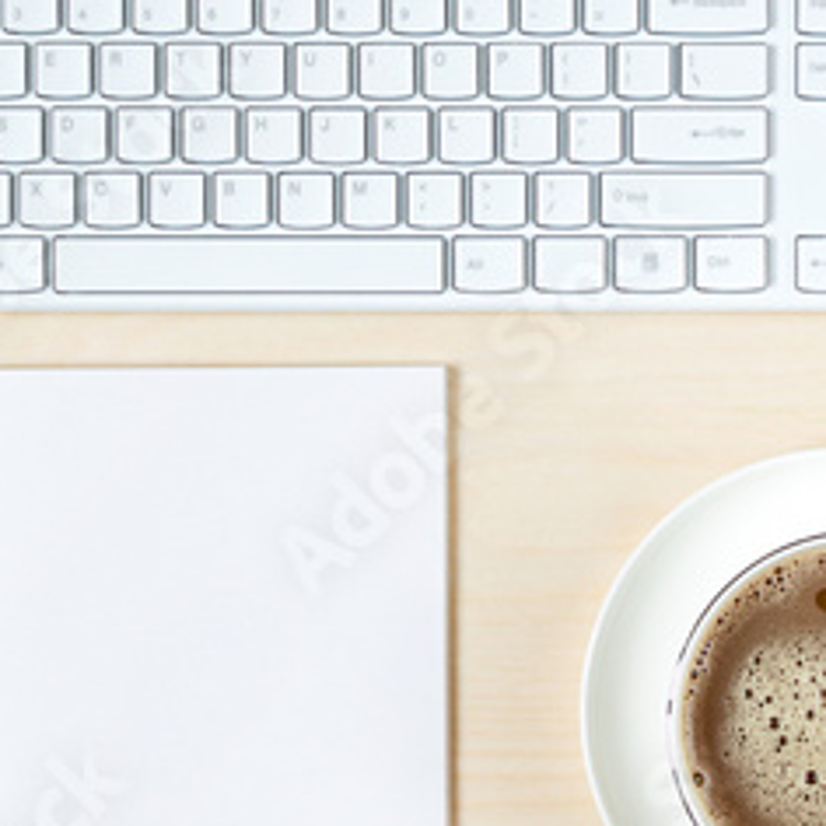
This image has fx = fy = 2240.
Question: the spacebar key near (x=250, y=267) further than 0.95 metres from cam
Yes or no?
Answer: no

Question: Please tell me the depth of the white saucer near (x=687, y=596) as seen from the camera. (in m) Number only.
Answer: 0.66

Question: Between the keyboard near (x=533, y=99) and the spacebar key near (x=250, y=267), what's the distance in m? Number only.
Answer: 0.10

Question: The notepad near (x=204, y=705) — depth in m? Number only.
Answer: 0.67

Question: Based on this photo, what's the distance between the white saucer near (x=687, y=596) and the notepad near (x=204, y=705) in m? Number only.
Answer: 0.15

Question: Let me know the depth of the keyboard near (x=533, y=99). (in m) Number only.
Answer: 0.66

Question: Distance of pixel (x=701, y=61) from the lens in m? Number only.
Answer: 0.66

